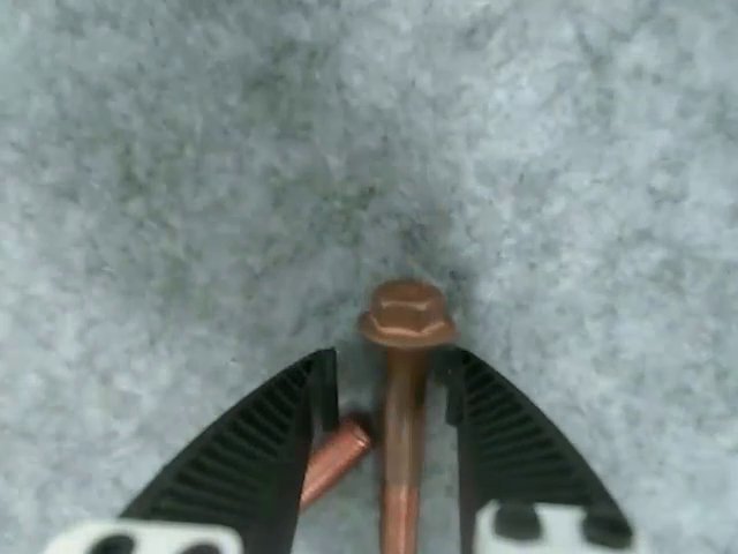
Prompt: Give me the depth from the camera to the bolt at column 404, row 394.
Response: About 4.5 inches.

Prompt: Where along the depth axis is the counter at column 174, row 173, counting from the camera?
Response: About 4.6 inches.

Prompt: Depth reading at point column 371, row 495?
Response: About 5.3 inches.

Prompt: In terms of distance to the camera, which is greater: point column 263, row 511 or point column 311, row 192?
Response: Point column 311, row 192.

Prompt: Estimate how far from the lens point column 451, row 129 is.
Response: About 4.3 inches.

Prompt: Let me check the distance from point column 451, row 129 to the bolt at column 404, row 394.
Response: About 2.3 inches.

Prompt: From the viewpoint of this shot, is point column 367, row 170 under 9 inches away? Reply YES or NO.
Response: YES.

